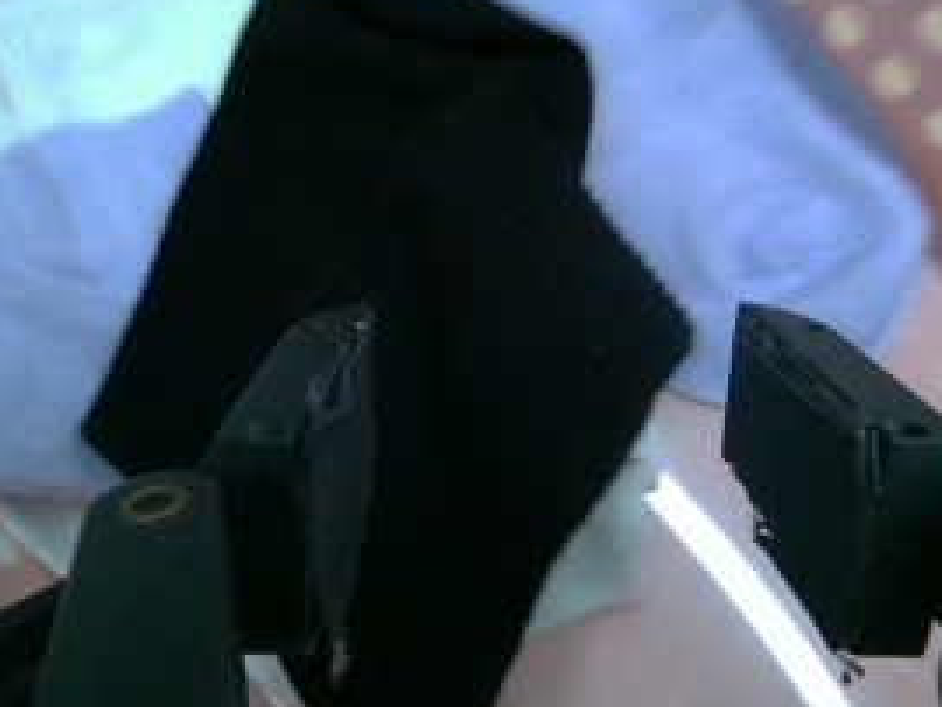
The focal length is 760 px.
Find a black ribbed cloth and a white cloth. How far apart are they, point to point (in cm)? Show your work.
Black ribbed cloth: at (379, 190), depth ≈ 15.3 cm
White cloth: at (747, 187), depth ≈ 16.7 cm
Gap in the image plane ≈ 7.9 cm
Depth gap = 16.7 - 15.3 = 1.4 cm
Distance = √(gap in the image plane² + depth gap²) = √(7.9² + 1.4²) = 8.0 cm
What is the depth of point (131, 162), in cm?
16.4
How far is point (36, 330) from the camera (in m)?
0.138
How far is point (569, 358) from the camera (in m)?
0.141
